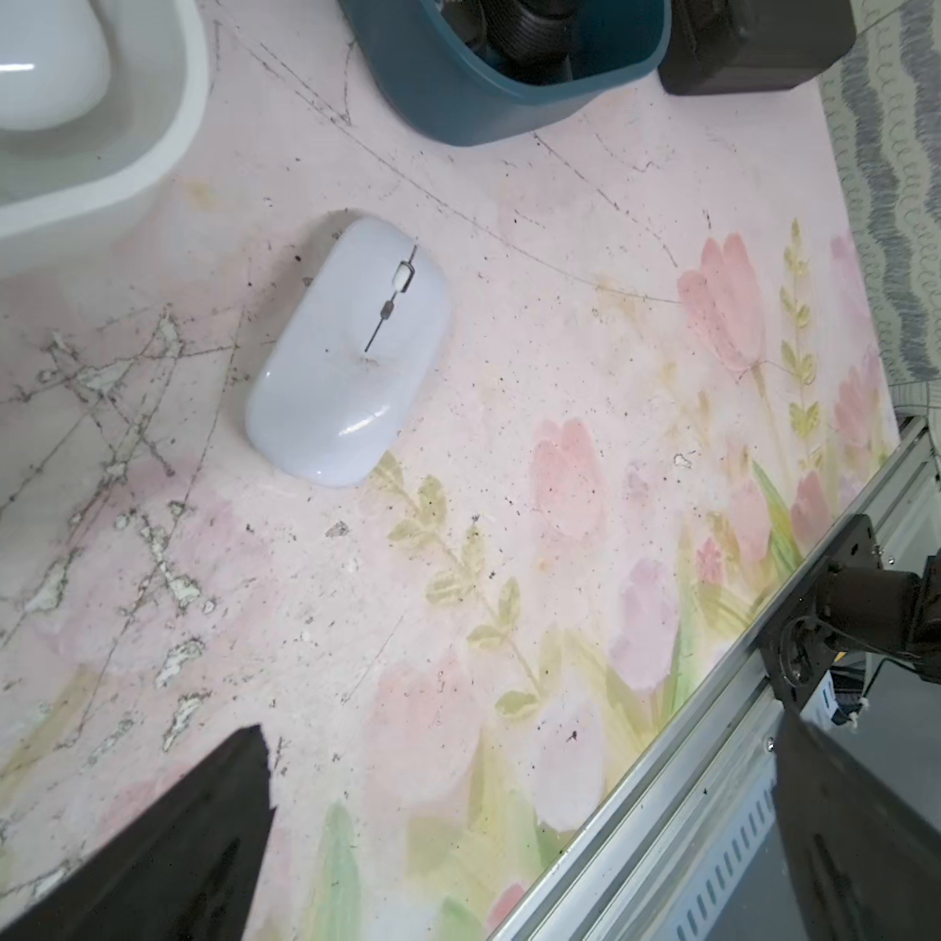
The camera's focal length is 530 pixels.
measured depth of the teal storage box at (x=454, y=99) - 0.220 m.
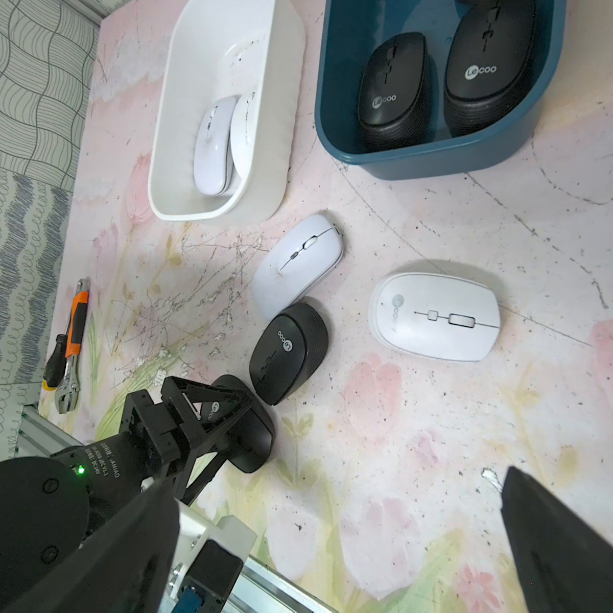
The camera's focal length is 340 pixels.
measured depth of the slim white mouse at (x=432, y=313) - 0.242 m.
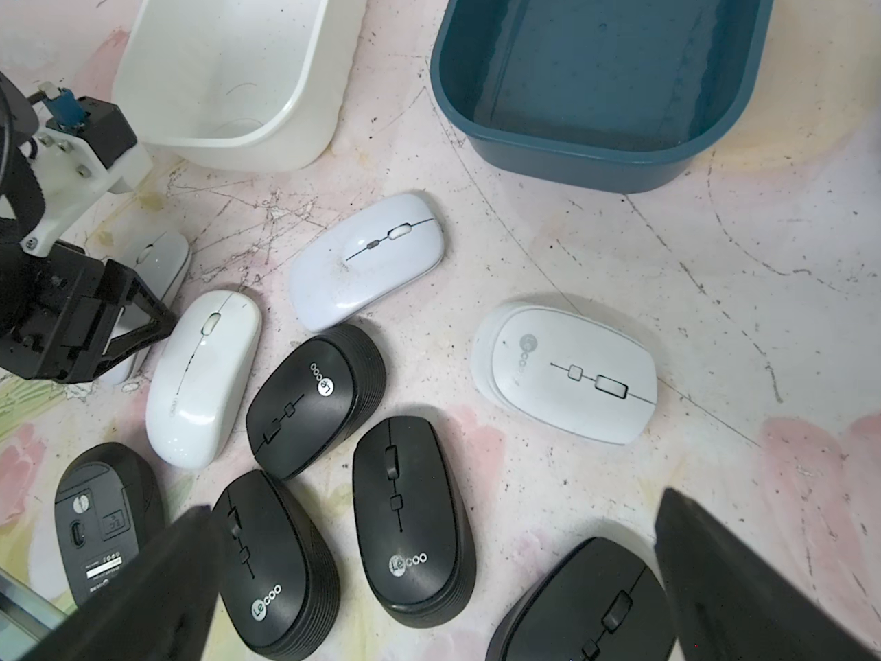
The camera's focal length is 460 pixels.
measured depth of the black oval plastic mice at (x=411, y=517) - 0.241 m.
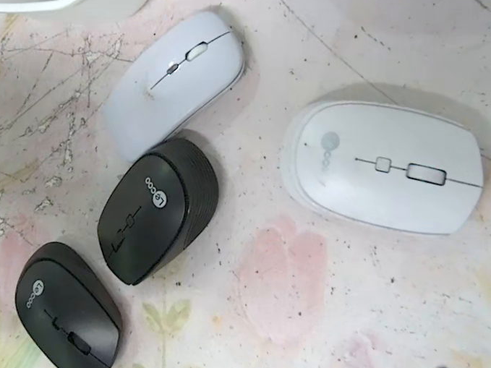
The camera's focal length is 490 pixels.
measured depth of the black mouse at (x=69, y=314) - 0.326 m.
